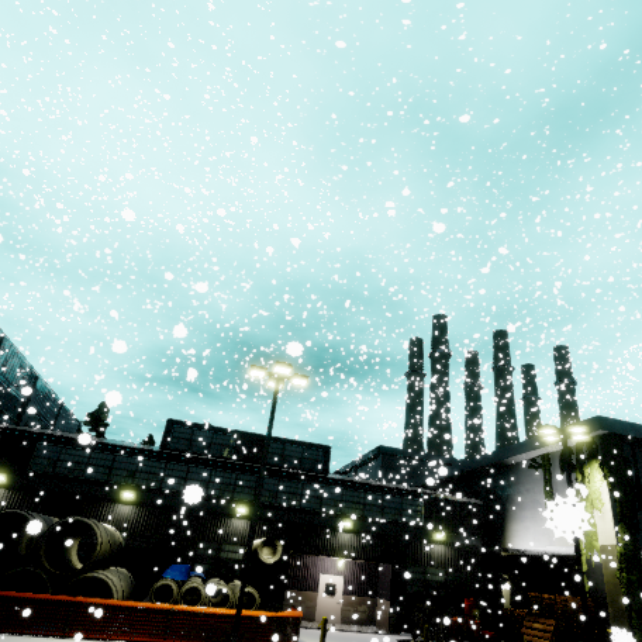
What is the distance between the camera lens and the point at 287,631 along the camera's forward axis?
1611cm

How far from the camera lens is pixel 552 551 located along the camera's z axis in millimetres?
25067

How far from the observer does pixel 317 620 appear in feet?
80.6

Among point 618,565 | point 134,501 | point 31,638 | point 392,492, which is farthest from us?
point 392,492

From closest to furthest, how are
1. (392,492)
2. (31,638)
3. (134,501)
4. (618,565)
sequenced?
1. (31,638)
2. (618,565)
3. (134,501)
4. (392,492)

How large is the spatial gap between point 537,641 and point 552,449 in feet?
31.8

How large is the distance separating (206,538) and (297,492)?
551 centimetres

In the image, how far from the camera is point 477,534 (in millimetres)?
27057

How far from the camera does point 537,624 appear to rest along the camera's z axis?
18.9 meters

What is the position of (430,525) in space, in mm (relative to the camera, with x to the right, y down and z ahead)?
(3007, 5679, 11799)

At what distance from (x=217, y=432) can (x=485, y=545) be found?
1876cm

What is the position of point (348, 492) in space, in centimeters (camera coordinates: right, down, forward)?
(173, 1055, 2653)

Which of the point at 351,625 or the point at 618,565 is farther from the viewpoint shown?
the point at 351,625

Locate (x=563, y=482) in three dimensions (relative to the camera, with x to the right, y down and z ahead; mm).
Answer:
(13194, 8881, 23209)

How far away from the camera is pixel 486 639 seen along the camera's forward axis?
23.1 metres

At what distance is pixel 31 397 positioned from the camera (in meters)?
38.1

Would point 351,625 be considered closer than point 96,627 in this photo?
No

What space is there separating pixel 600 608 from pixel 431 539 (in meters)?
9.70

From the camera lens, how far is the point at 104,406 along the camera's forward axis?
5118cm

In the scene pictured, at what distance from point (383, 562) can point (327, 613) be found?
14.8 feet

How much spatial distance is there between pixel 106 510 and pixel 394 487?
16127 mm

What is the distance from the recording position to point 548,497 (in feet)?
78.6
